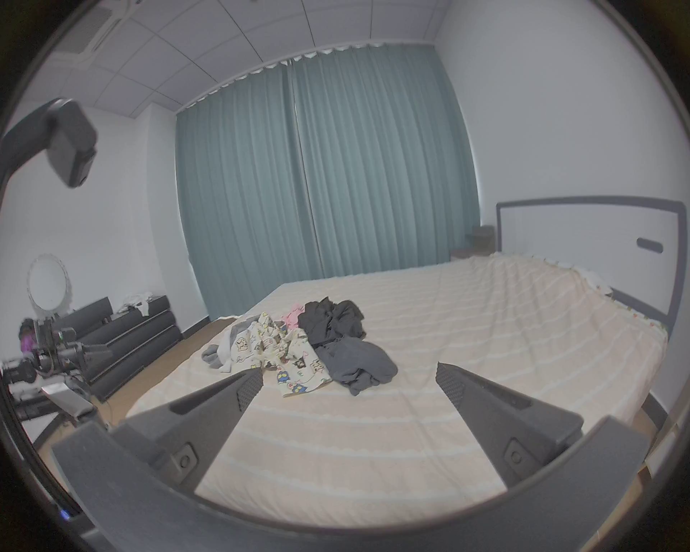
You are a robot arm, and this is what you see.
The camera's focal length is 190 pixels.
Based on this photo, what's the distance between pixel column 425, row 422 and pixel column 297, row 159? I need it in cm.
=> My estimate is 199 centimeters.
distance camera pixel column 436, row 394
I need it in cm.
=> 35 centimeters or so.
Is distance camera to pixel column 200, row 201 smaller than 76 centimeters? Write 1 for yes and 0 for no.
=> 0
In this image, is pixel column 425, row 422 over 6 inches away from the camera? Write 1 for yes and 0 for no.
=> 1
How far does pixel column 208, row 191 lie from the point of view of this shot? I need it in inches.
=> About 67 inches.
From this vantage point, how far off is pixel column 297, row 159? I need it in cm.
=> Roughly 157 centimeters.
